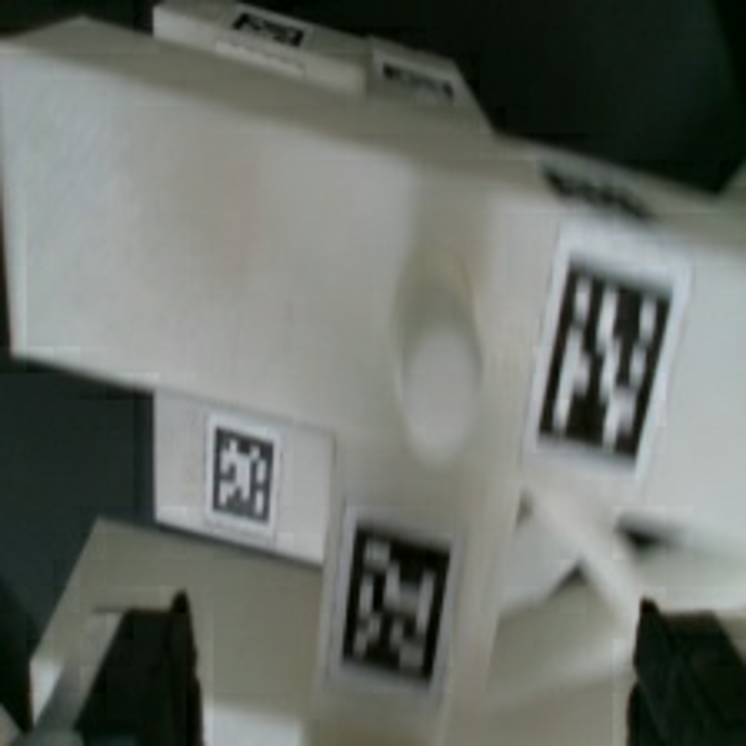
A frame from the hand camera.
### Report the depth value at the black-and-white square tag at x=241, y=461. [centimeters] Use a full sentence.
The distance between the lens and the black-and-white square tag at x=241, y=461 is 18.1 centimeters.

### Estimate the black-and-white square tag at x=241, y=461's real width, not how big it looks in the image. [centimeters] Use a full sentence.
A gripper closing on the black-and-white square tag at x=241, y=461 needs an opening of about 2.4 centimeters.

